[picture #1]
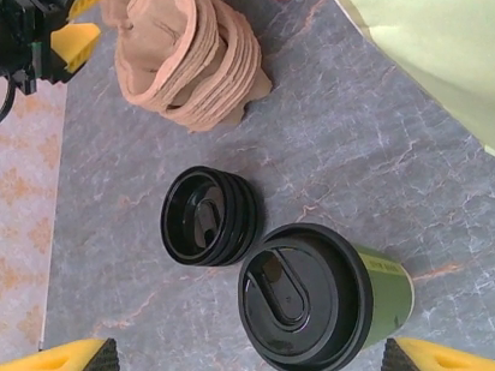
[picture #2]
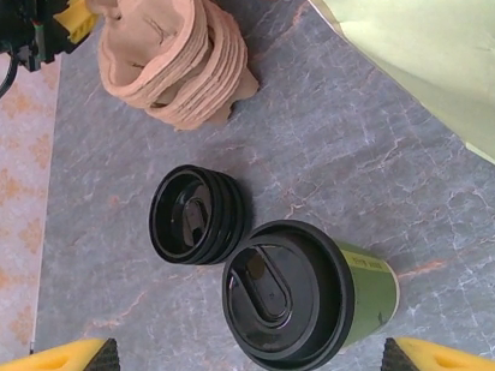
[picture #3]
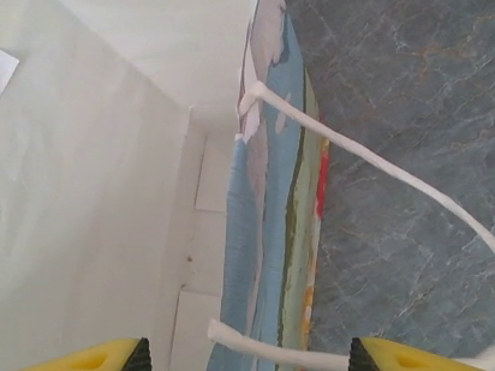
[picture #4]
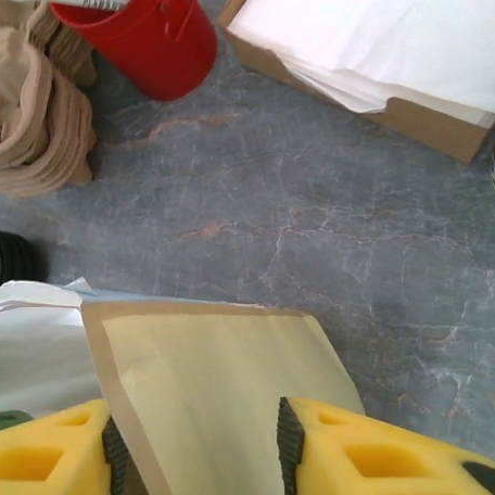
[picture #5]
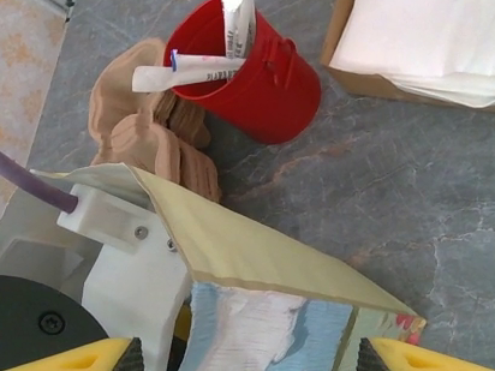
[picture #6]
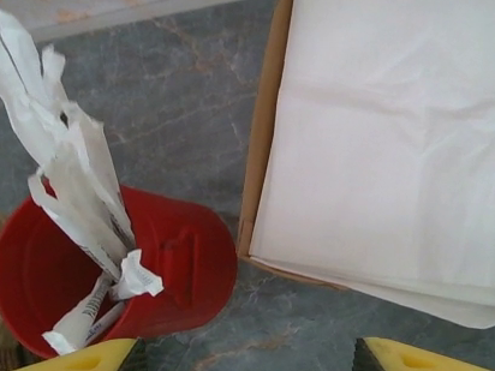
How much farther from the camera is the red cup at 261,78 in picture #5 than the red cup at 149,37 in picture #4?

54mm

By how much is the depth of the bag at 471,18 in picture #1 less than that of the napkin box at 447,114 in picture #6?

126mm

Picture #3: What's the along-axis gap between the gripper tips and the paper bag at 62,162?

167mm

